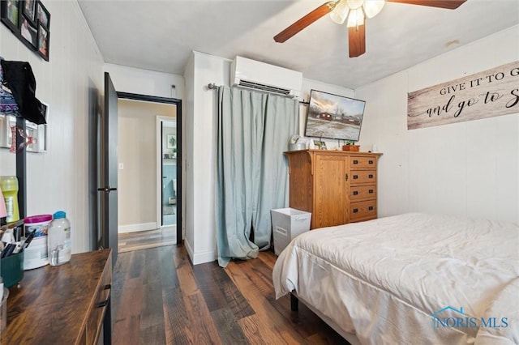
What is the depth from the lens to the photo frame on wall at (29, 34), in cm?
100.0
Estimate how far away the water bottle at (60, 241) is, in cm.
86.1
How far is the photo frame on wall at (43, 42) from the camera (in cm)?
114.0
